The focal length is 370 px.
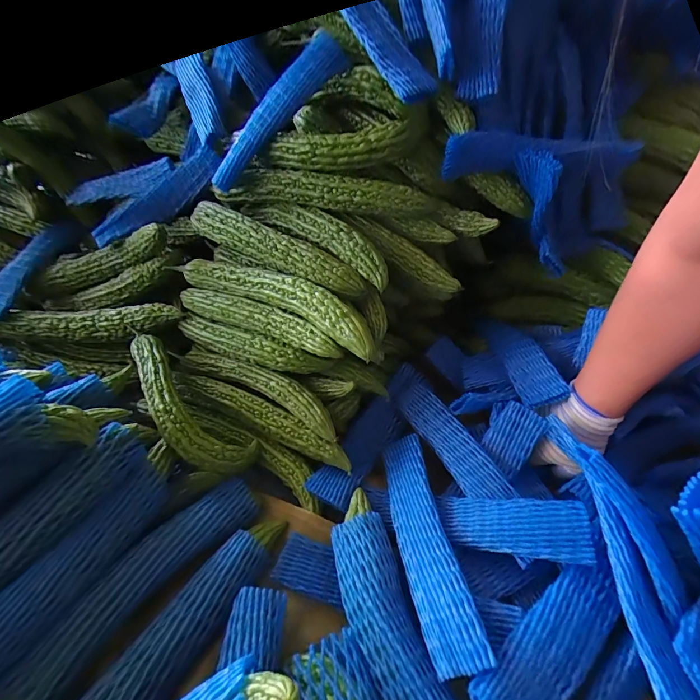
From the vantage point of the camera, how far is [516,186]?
0.49 metres

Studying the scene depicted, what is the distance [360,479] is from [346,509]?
0.138 feet

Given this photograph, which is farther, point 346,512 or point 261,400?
point 261,400

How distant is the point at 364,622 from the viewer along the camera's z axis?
31.9 centimetres

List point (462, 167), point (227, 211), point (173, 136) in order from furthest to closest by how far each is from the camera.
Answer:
1. point (173, 136)
2. point (227, 211)
3. point (462, 167)

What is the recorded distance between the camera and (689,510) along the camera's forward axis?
0.865ft

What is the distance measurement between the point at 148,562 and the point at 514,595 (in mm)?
358

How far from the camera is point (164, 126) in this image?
0.61 metres

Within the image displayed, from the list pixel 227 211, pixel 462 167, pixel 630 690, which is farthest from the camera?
pixel 227 211

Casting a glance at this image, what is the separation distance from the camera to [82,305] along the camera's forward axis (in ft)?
1.95

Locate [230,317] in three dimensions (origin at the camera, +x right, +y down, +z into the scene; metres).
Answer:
(-0.164, -0.044, 0.505)

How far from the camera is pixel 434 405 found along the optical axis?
498 millimetres

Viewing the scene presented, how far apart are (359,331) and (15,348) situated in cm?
56.2

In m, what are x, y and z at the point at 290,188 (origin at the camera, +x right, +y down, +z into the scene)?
(-0.080, -0.218, 0.496)

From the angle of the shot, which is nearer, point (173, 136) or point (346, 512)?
point (346, 512)

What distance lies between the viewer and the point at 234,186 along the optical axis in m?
0.52

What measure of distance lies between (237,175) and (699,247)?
0.50m

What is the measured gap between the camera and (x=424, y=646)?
31.3 centimetres

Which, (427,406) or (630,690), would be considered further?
(427,406)

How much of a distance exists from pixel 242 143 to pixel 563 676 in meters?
0.64

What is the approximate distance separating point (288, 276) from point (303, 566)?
33.1 cm

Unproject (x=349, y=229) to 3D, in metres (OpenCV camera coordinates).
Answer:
(0.000, -0.153, 0.468)

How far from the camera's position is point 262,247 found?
1.574 ft
